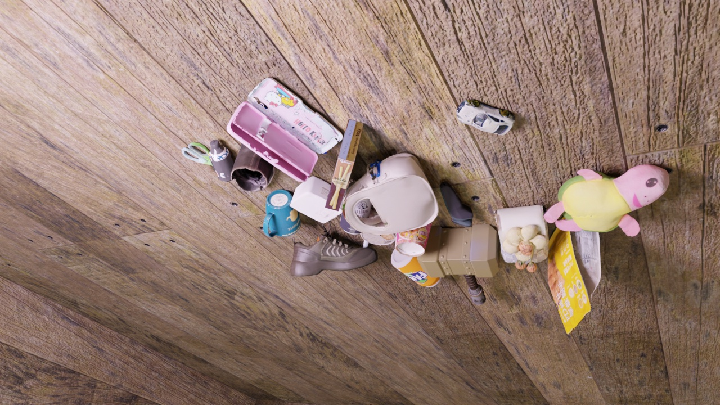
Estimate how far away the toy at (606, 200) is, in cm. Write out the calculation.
Edge pixels: (544, 216), (668, 174)
Physical size across the view ≈ 26.1 cm
Size in pixels = sqrt((668 - 544)^2 + (216 - 174)^2) = 131 px
Focal length ≈ 520 px
Depth = focal length * physical size / size in pixels = 520 * 26.1 / 131 = 103.6 cm
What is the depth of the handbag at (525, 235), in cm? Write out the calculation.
Edge pixels: (533, 205), (532, 273)
Physical size across the view ≈ 15.4 cm
Size in pixels = sqrt((533 - 532)^2 + (273 - 205)^2) = 68 px
Depth = focal length * physical size / size in pixels = 520 * 15.4 / 68 = 117.8 cm
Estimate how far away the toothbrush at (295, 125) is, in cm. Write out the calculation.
Edge pixels: (251, 95), (327, 151)
Physical size across the view ≈ 19.6 cm
Size in pixels = sqrt((327 - 251)^2 + (151 - 95)^2) = 94 px
Depth = focal length * physical size / size in pixels = 520 * 19.6 / 94 = 108.4 cm
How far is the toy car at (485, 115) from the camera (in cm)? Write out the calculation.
Edge pixels: (456, 108), (512, 126)
Physical size across the view ≈ 10.7 cm
Size in pixels = sqrt((512 - 456)^2 + (126 - 108)^2) = 59 px
Depth = focal length * physical size / size in pixels = 520 * 10.7 / 59 = 94.3 cm
